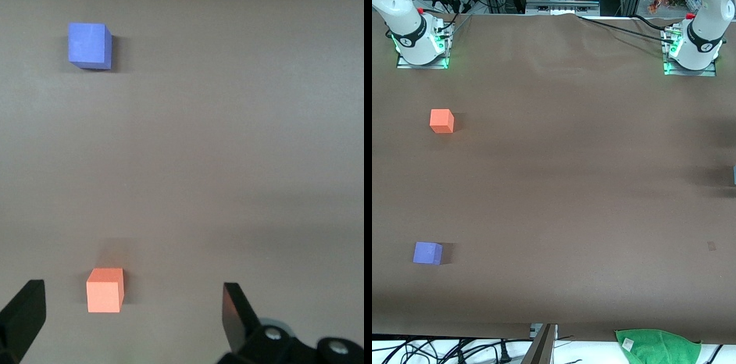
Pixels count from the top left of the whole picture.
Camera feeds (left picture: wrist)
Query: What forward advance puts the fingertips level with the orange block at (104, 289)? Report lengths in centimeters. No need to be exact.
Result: Roughly 38 cm ahead of the tips.
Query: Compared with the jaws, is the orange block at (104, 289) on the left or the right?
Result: Confirmed: left.
